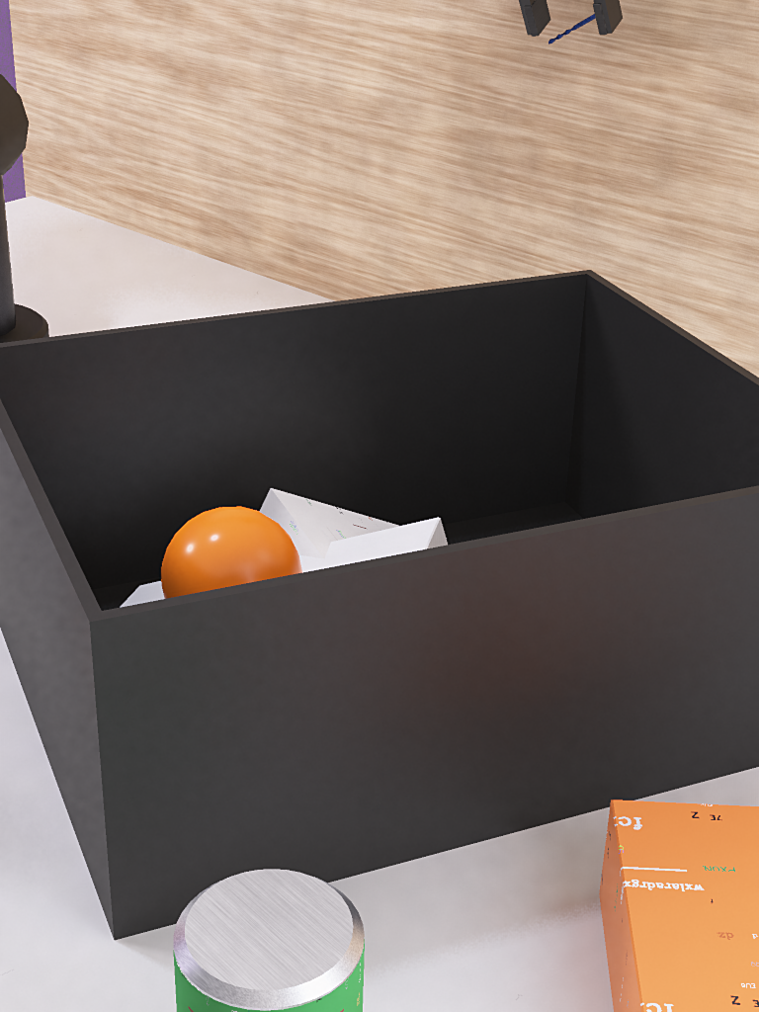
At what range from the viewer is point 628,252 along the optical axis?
116.4cm

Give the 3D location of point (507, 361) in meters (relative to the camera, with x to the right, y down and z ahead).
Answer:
(0.083, -0.094, 0.983)

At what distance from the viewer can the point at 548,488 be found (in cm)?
104.5

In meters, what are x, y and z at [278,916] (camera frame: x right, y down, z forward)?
(-0.035, 0.143, 0.527)

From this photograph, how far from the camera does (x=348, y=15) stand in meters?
1.269

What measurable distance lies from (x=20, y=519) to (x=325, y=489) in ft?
0.891

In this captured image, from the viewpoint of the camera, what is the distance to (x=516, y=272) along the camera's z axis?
1.243 meters

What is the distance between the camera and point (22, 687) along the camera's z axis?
849 millimetres

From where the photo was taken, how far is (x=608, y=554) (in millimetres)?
693

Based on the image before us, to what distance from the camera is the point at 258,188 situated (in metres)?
1.414

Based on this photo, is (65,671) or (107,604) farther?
(107,604)

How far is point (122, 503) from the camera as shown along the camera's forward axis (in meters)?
0.919

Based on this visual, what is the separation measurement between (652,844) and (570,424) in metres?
0.418

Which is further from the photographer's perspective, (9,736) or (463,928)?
(9,736)

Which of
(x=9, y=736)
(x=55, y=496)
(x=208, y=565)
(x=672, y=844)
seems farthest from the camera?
(x=55, y=496)

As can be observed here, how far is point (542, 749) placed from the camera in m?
0.734

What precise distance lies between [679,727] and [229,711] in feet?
0.810

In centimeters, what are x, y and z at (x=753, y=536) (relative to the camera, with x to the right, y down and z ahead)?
(17.9, 1.4, 72.5)

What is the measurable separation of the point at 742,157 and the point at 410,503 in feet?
1.139

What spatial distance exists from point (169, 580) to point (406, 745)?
140 millimetres

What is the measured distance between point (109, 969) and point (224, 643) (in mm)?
160

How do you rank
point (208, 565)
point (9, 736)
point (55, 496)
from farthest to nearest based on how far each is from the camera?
1. point (55, 496)
2. point (9, 736)
3. point (208, 565)
